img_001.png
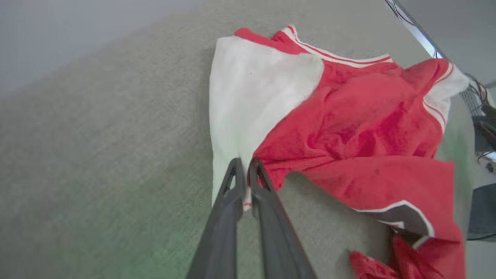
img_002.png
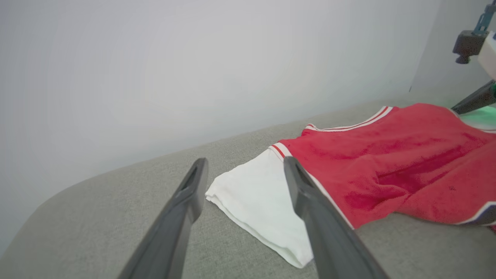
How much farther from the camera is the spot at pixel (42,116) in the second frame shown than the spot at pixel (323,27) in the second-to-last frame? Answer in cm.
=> 8.1 cm
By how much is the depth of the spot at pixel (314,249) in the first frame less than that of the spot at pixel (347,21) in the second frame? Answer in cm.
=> 28.2 cm
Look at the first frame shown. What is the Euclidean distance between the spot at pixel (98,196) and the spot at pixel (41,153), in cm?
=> roughly 4.9 cm
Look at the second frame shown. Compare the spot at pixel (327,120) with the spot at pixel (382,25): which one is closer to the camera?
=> the spot at pixel (327,120)
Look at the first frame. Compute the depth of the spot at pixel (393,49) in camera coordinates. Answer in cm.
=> roughly 30.8 cm
